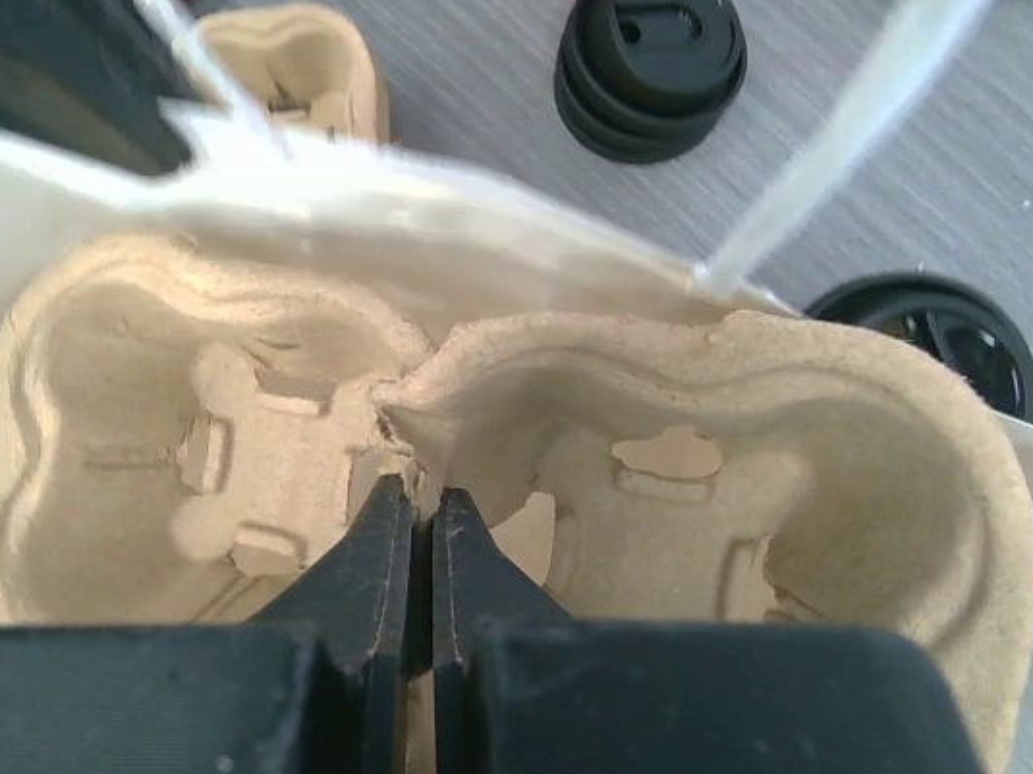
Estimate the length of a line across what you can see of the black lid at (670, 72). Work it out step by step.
Actual size ≈ 8.4 cm
Opposite edges: (568, 22), (729, 102)
Size in pixels = √((729 − 568)² + (102 − 22)²) = 180 px
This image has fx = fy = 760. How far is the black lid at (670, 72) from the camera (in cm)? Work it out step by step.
Distance = focal length × actual size / size in pixels = 760 × 8.4 / 180 = 35.5 cm
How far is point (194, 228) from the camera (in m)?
0.15
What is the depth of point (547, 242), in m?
0.14
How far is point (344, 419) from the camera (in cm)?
18.2
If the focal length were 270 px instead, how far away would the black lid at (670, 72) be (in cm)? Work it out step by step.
Distance = focal length × actual size / size in pixels = 270 × 8.4 / 180 = 12.6 cm
